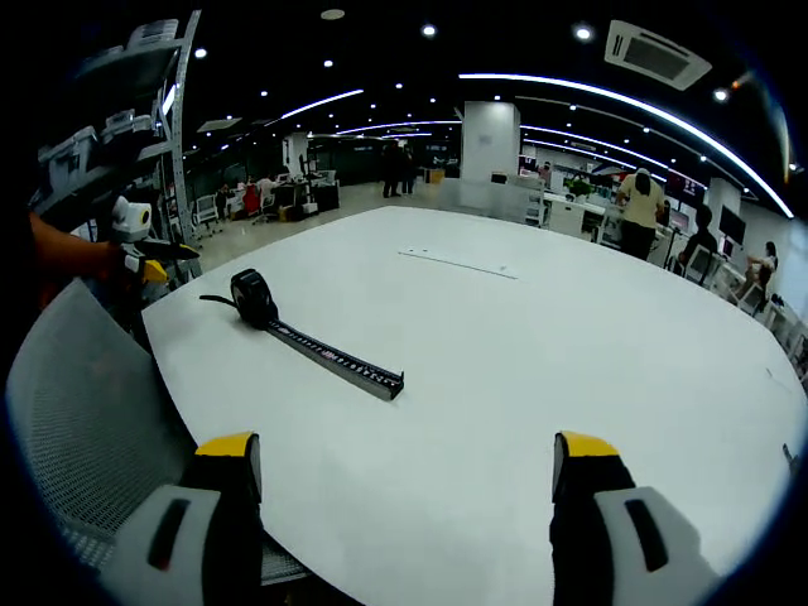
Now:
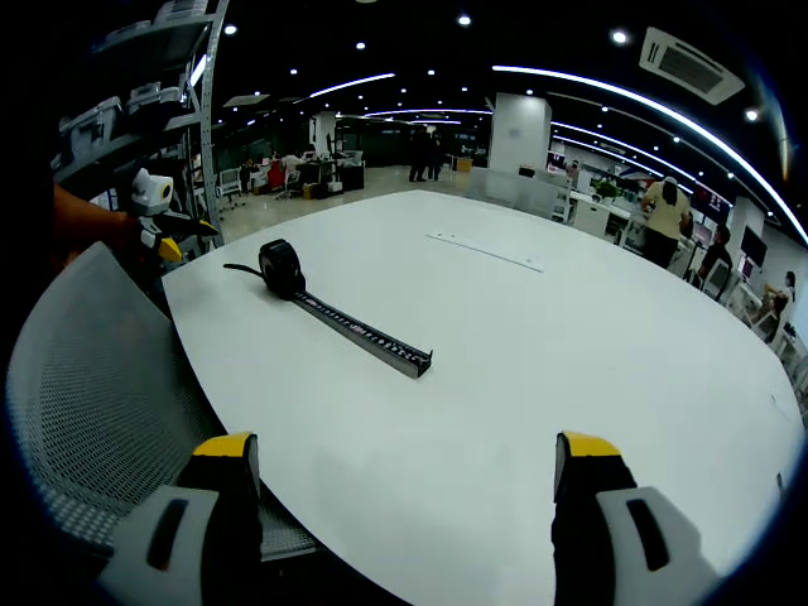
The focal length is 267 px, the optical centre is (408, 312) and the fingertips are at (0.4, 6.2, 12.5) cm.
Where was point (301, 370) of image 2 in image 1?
[276, 400]
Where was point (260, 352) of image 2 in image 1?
[237, 384]
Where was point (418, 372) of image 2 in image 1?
[391, 395]
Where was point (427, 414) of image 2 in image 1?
[402, 436]
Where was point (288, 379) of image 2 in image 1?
[265, 409]
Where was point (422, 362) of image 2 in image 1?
[394, 385]
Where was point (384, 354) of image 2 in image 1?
[356, 378]
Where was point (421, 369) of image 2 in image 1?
[393, 391]
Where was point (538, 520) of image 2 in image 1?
[534, 521]
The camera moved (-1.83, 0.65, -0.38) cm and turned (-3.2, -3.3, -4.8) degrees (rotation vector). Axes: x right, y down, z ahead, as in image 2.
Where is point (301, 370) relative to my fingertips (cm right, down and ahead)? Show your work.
In image 1: (276, 400)
Lens distortion: too large to triangulate
Depth ≈ 28.3 cm
Right of the camera ≈ -12.3 cm
Down from the camera ≈ 6.6 cm
Offset = (right, down, depth) - fingertips = (-12.3, 6.6, 28.3) - (0.4, 6.2, 12.5) = (-12.7, 0.4, 15.8) cm
Between the fingers? no
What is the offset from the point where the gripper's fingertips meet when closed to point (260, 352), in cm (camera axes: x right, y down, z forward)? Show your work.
In image 1: (237, 384)
Lens distortion: too large to triangulate
Depth ≈ 29.8 cm
Right of the camera ≈ -18.7 cm
Down from the camera ≈ 5.1 cm
Offset = (right, down, depth) - fingertips = (-18.7, 5.1, 29.8) - (0.4, 6.2, 12.5) = (-19.1, -1.1, 17.3) cm
Between the fingers? no
